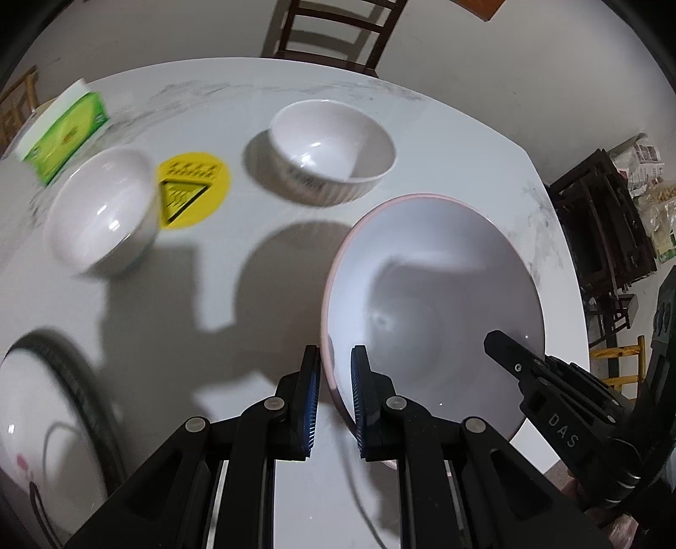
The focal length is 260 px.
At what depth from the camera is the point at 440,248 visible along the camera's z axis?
0.17m

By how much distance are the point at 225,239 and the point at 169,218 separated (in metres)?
0.06

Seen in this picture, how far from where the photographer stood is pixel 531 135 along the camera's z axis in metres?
1.04

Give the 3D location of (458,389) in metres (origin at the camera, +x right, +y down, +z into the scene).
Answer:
(0.088, 0.074, 0.163)

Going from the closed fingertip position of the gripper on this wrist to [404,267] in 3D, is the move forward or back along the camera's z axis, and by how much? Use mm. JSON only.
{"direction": "forward", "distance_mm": 41}

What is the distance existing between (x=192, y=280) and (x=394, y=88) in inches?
18.59

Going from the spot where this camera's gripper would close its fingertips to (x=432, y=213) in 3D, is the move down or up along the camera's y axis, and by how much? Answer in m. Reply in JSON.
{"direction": "up", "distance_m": 0.079}

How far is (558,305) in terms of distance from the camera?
1.074 ft

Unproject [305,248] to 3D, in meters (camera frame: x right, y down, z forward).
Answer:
(-0.028, -0.034, 0.225)

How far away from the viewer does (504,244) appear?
0.475 ft

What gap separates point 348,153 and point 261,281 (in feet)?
0.56

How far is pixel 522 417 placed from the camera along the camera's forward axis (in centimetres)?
11.3

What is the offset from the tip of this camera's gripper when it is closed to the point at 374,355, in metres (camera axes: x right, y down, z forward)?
(0.027, 0.014, 0.049)

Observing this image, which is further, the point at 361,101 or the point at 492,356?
the point at 361,101

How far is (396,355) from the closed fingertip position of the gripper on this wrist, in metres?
0.07

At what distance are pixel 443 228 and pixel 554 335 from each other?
335 millimetres

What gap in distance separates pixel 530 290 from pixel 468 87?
1.24 meters

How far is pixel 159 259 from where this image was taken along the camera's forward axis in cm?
18.5

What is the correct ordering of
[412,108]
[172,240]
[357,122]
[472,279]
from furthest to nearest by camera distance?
1. [412,108]
2. [357,122]
3. [172,240]
4. [472,279]

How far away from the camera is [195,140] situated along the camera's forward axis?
0.749ft

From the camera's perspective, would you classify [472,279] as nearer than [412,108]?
Yes

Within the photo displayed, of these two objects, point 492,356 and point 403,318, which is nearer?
point 492,356

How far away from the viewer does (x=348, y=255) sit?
0.394 feet

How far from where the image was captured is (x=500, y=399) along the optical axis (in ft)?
0.45

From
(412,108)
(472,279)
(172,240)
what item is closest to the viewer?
(472,279)

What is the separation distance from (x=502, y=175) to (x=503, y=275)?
1.204 ft

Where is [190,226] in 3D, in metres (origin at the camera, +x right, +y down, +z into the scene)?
(-0.130, -0.054, 0.201)
